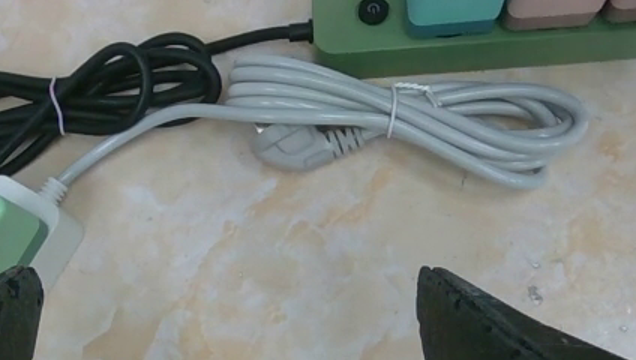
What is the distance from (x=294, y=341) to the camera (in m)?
0.312

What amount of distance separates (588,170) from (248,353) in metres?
0.189

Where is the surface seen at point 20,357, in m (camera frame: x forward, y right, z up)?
(0.128, -0.063, -0.038)

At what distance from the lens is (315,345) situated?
0.311 m

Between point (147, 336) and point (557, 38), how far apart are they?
0.247m

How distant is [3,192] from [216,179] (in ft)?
0.355

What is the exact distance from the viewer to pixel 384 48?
1.077ft

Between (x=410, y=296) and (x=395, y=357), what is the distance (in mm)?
30

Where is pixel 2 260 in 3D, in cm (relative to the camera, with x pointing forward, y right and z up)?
(27.5, -14.3, -3.6)

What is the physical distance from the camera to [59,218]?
311mm

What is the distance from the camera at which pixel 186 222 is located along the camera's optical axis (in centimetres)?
33.4

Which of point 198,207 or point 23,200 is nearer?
point 23,200

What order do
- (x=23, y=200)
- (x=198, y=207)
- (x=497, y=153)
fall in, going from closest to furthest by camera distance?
(x=23, y=200)
(x=497, y=153)
(x=198, y=207)

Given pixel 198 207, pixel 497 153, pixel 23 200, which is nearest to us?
pixel 23 200

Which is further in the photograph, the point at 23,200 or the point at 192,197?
the point at 192,197

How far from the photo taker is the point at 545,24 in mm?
322

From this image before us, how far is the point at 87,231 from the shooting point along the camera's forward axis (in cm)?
33.3

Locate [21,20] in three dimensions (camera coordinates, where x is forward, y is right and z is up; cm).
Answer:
(38.0, -18.3, 9.9)

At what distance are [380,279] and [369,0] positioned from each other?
0.138 meters

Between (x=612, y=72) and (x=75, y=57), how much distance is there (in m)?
0.293

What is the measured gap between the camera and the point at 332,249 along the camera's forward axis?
327 mm

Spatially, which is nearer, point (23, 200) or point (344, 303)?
point (23, 200)

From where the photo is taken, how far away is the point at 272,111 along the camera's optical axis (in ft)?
1.044
